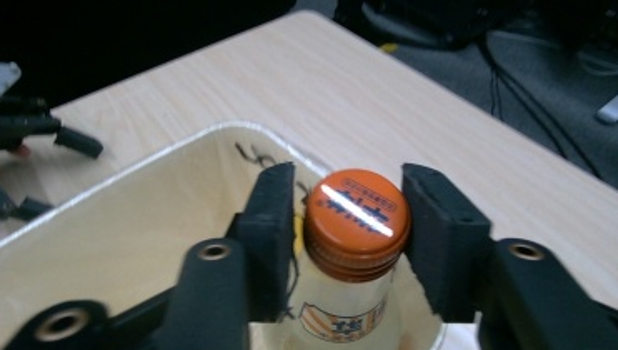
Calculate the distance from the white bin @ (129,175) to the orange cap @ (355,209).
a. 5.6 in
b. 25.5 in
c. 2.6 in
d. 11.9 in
a. 5.6 in
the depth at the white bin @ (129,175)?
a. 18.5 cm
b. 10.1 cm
a. 18.5 cm
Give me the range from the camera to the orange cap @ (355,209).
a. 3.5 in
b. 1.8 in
a. 3.5 in
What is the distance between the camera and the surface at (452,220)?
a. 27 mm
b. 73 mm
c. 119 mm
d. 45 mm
b. 73 mm
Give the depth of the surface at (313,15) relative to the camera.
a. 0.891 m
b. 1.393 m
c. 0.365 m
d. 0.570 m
d. 0.570 m
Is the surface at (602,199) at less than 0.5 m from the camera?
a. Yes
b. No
a. Yes
